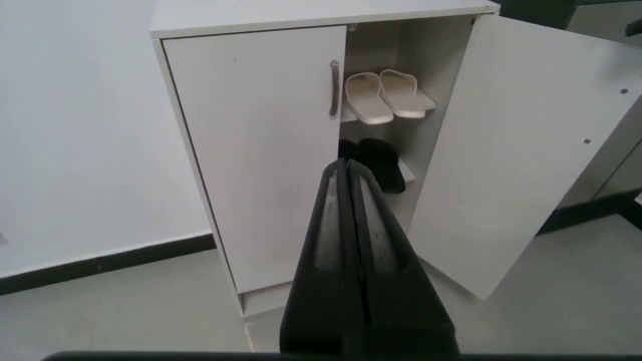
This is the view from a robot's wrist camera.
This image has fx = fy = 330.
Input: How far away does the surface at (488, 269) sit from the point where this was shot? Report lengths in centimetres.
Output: 70.0 centimetres
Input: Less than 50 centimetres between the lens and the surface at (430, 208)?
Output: no
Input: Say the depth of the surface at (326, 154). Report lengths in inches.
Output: 21.9 inches
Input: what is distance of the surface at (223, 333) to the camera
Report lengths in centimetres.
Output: 83.1 centimetres
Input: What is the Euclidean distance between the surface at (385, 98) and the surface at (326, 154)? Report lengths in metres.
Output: 0.177 metres
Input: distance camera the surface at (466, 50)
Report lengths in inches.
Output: 20.6 inches
